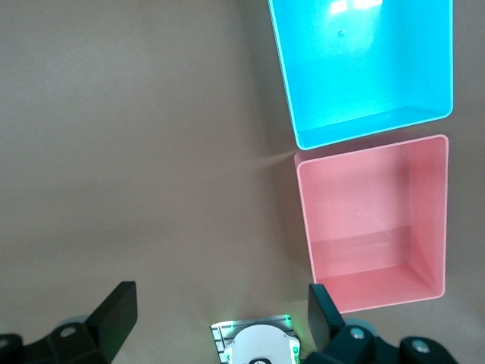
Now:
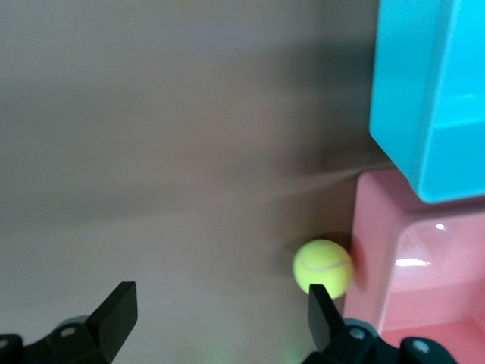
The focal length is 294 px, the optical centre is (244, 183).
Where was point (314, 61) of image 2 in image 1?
[256, 96]
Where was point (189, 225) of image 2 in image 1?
[203, 191]
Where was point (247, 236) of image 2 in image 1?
[237, 197]
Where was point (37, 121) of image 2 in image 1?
[129, 136]
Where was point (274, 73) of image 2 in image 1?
[238, 103]
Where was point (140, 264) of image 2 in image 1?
[177, 219]
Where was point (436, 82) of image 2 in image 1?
[290, 95]
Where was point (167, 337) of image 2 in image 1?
[194, 279]
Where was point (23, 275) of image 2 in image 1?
[113, 228]
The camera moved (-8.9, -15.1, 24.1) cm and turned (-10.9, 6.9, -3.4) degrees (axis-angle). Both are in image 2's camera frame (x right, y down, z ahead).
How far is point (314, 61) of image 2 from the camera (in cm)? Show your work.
In image 1: (256, 96)
Lens distortion: small
Without the rotation = (256, 96) rotated by (10.9, -6.9, 3.4) degrees = (227, 30)
Parallax in x = 227 - 314 = -87 px
Pixels from centre = 227 - 244 = -17 px
Depth = (focal length * move right - pixels from centre * move ahead) / parallax = (294 * (-8.9) - (-17) * 24.1) / (-87) = (-2616.6 - (-409.7)) / (-87) = -2206.9 / (-87) = 25.4 cm
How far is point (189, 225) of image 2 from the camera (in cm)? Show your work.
In image 1: (203, 191)
Lens distortion: small
Without the rotation = (203, 191) rotated by (10.9, -6.9, 3.4) degrees = (166, 130)
Parallax in y = 130 - 225 = -95 px
Pixels from centre = 130 - 183 = -53 px
Depth = (focal length * move down - pixels from centre * move ahead) / parallax = (294 * (-15.1) - (-53) * 24.1) / (-95) = (-4439.4 - (-1277.3)) / (-95) = -3162.1 / (-95) = 33.3 cm
